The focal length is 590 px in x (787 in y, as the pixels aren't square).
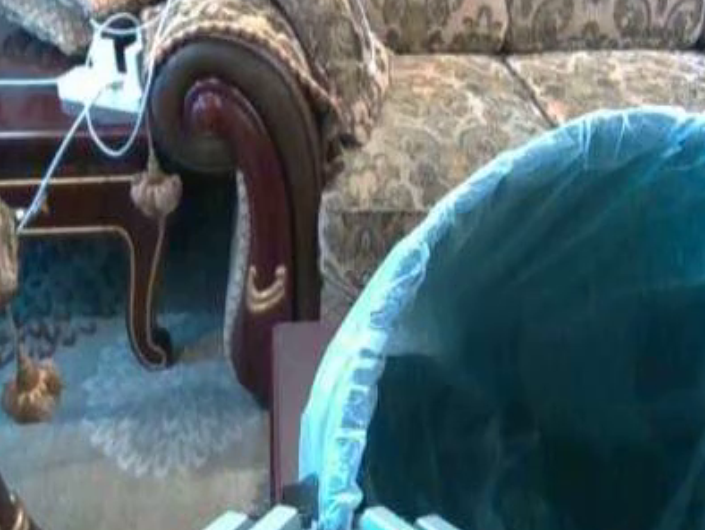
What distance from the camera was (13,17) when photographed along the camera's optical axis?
54.89 inches

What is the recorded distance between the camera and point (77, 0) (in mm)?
1250

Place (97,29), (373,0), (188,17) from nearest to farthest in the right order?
(188,17) < (97,29) < (373,0)

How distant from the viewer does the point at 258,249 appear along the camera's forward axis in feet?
3.850

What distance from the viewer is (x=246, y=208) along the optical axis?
1151 millimetres

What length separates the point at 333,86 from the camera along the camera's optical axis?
1203 mm

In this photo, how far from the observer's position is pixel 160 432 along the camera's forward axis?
50.62 inches

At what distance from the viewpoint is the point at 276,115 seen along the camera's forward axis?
1080 mm

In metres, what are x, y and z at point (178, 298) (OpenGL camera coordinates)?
(-0.481, -0.066, -1.551)

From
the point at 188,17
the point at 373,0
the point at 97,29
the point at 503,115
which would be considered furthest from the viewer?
the point at 373,0

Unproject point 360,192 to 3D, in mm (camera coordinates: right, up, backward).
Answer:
(12, 106, -1137)

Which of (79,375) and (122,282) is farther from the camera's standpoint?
(122,282)

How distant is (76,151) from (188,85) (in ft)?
0.953

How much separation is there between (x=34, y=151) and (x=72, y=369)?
45.3cm

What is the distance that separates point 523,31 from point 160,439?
3.990ft

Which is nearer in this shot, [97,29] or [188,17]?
[188,17]

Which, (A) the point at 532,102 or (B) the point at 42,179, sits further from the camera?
(A) the point at 532,102

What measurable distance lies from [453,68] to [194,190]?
0.693 meters

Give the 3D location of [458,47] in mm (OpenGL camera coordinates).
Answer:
(275, 431, -1591)

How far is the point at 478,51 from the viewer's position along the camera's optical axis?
1603 mm

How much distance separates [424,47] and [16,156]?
3.331 feet

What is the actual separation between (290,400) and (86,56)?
95.2 centimetres

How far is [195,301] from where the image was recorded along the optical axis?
1.557 meters
